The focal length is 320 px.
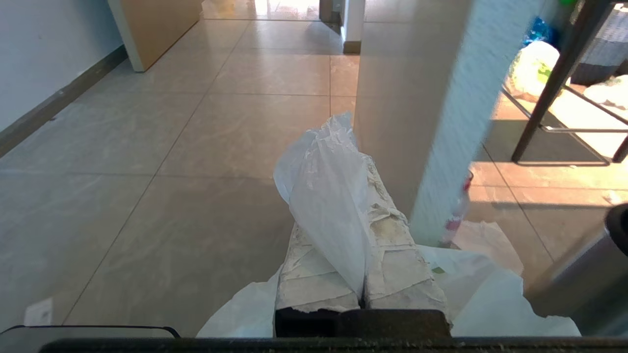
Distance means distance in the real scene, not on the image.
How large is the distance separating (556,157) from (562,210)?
310 millimetres

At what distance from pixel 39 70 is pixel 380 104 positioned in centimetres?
154.7

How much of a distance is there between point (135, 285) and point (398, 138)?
0.764 metres

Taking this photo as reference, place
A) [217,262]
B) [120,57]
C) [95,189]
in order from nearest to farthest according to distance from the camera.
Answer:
[217,262] < [95,189] < [120,57]

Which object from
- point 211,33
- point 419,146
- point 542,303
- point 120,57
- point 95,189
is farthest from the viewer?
point 211,33

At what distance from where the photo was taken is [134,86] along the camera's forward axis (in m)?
1.631

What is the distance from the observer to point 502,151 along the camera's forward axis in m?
1.246

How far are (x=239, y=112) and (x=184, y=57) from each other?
781 millimetres

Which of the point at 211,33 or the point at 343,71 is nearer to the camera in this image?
the point at 343,71

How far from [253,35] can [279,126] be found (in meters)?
1.206

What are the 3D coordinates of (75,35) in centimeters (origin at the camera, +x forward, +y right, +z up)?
(152.6, -114.7, 68.9)

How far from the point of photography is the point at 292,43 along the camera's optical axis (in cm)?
211.4

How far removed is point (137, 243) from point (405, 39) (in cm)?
87.6

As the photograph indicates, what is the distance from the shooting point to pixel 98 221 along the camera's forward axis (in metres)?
0.956

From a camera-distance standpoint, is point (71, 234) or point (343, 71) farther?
point (343, 71)

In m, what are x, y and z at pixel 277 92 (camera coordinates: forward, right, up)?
(1.579, -0.179, 0.421)

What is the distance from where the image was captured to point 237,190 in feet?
3.481

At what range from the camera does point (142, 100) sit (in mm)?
1515

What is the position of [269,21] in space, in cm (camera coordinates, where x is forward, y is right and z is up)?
(247.2, -34.5, 122.0)

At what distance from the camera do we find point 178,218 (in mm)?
969

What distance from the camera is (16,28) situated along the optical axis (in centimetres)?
124.1

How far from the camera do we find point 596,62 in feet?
5.187

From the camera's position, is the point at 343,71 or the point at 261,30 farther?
the point at 261,30
